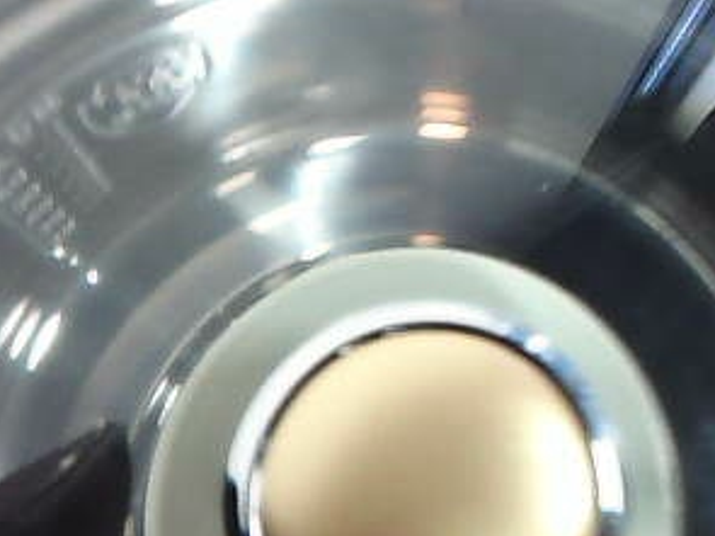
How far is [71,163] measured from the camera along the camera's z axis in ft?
0.719

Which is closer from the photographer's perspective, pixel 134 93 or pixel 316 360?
pixel 316 360

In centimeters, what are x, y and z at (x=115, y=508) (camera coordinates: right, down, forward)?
(-2.6, 2.6, 12.7)

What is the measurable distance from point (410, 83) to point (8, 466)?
11.2 centimetres

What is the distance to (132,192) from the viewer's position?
22.9cm

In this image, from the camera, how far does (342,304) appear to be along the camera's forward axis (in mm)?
143

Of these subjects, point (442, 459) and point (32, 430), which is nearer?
point (442, 459)

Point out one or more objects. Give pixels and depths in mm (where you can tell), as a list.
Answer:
- knob (413, 510): 130 mm
- glass lid (195, 183)

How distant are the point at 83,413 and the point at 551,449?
0.433 ft

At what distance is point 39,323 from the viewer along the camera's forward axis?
231mm

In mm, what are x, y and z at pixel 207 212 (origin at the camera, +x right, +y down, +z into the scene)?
(-31, -12, 236)

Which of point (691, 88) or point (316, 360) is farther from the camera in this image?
point (691, 88)

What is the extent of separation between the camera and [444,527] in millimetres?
129

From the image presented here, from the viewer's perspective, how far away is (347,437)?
133 mm

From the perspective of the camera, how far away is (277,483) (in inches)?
5.22

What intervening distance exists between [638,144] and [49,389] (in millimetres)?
131

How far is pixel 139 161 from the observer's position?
226 mm

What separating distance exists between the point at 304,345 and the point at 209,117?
0.098m
